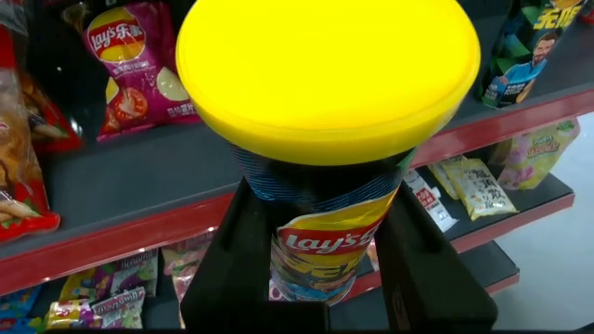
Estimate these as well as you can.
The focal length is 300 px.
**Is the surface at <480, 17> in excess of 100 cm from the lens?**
no

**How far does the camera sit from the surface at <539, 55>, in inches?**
Estimated at 15.5 in.

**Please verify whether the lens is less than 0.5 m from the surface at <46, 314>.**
no

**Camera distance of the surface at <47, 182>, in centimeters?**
The camera is 38.3 cm from the surface at <47, 182>.

